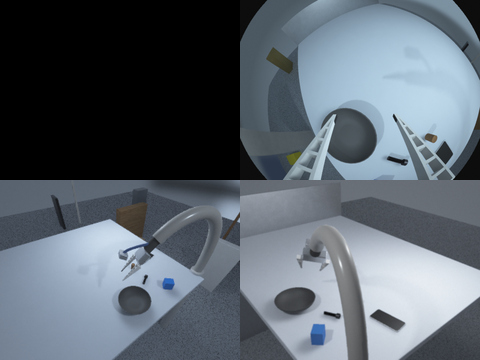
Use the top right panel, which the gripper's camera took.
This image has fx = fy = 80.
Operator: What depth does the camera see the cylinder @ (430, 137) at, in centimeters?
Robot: approx. 15 centimeters
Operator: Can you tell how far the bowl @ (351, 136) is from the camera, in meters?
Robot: approx. 0.24 meters
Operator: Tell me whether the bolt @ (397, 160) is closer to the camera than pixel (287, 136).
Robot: yes
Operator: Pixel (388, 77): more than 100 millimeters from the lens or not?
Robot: yes
